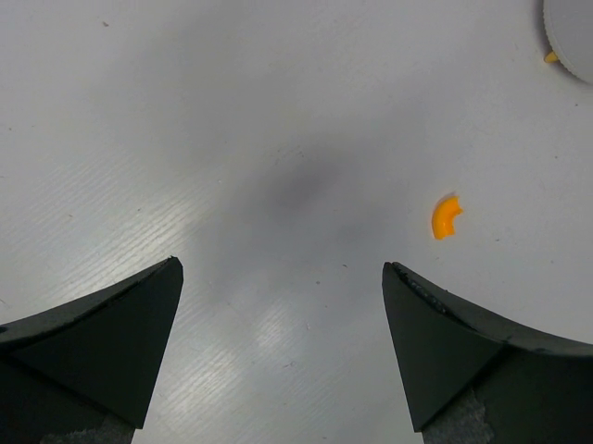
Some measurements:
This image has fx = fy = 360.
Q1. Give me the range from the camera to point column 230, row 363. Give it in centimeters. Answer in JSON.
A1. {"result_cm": 30.7}

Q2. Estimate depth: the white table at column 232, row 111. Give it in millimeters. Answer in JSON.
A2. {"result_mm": 300}

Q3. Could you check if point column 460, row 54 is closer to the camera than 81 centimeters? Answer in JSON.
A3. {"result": true}

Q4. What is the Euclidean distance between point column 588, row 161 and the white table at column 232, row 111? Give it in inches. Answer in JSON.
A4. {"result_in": 14.3}

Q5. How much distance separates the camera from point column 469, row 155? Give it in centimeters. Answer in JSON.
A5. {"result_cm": 34.4}

